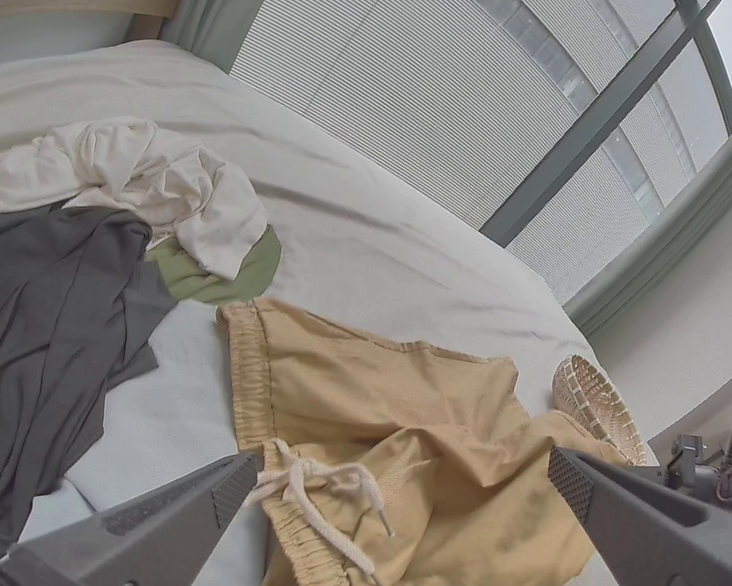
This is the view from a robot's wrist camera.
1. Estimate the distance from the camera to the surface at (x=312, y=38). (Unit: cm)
Around 93.6 cm
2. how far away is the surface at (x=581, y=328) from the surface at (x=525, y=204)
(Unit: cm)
Around 96.0 cm
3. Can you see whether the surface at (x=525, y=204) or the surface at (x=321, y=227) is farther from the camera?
The surface at (x=525, y=204)
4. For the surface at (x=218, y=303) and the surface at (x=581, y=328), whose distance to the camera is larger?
The surface at (x=581, y=328)
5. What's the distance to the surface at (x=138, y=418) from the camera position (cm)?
Around 16.5 cm
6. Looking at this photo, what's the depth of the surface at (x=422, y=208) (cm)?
Around 100.6 cm
